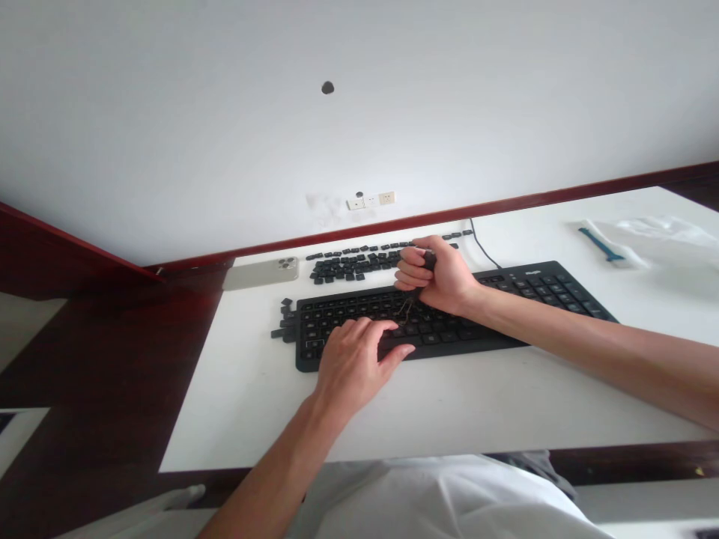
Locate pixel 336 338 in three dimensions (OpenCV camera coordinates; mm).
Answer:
(-32, 120, 308)

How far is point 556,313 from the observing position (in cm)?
24.4

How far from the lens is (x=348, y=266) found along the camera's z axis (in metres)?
0.45

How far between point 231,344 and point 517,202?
1582 mm

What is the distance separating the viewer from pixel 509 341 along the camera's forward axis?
305 mm

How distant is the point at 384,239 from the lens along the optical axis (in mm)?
494

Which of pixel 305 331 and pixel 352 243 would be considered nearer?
pixel 305 331

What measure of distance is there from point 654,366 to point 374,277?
13.02 inches

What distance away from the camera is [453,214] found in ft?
4.35

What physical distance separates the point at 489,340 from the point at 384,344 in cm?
13.8

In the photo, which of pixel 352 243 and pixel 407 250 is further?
pixel 352 243

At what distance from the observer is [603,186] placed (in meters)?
1.28

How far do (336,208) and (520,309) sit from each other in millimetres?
1239

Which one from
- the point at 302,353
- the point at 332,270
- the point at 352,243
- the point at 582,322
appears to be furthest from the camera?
the point at 352,243

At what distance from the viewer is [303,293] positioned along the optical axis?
16.82 inches

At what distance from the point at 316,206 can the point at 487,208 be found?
977 millimetres

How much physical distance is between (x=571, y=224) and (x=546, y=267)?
0.515ft

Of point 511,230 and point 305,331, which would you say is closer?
point 305,331

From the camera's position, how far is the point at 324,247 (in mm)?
506

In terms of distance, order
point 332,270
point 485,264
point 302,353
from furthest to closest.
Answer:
point 332,270
point 485,264
point 302,353

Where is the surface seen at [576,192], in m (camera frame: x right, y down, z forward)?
(1.164, -0.547, 1.278)

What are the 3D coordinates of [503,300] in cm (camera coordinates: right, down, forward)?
(15.3, 4.4, 25.2)

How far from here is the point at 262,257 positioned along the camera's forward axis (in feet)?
1.72
